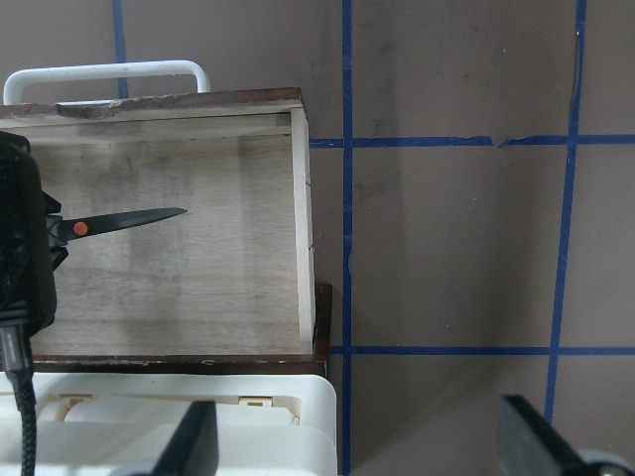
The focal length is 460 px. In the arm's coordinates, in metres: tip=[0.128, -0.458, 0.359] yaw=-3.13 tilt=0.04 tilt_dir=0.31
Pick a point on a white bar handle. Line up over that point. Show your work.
White bar handle: at (23, 78)
Spot straight below the gripper: (345, 253)
Error right in the picture ≈ -0.256 m
Error up in the picture ≈ 0.167 m
Picture right, in the arm's axes = (cos(yaw), sin(yaw)) = (cos(-3.13), sin(-3.13)) = (-1.000, -0.012)
Picture up, in the arm's axes = (-sin(yaw), cos(yaw)) = (0.012, -1.000)
Move = error right × picture right + error up × picture up = -0.256 × (-1.000, -0.012) + 0.167 × (0.012, -1.000) = (0.258, -0.164) m
Goal = tip + move = (0.128, -0.458) + (0.258, -0.164) = (0.386, -0.622) m
Length of the move = √(0.258² + (-0.164)²) = 0.306 m
Lined up before the move (within 0.02 m)? 0.306 ≥ 0.02, so no
